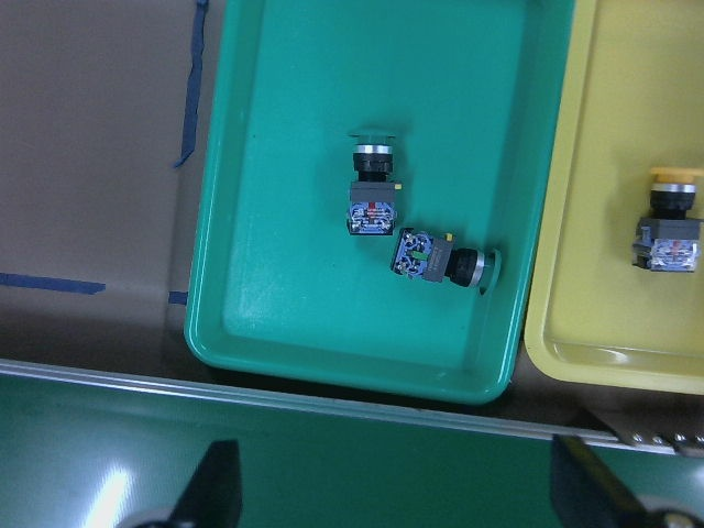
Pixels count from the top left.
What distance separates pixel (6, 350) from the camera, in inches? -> Its depth is about 16.4 inches.
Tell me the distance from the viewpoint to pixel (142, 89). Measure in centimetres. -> The depth is 39.2 centimetres.
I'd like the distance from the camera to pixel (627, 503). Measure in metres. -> The depth is 0.110 metres.
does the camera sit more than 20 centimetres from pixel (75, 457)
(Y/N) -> Y
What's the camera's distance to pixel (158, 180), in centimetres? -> The depth is 40.0 centimetres.
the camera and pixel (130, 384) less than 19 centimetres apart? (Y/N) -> N
